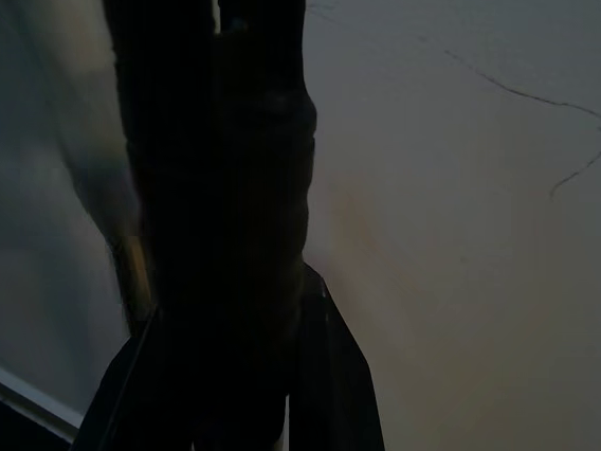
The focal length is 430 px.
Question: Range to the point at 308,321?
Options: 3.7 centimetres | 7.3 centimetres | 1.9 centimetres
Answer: 7.3 centimetres

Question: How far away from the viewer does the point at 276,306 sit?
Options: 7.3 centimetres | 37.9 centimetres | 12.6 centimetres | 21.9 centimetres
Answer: 7.3 centimetres

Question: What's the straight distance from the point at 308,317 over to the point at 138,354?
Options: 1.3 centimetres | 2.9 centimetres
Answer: 2.9 centimetres

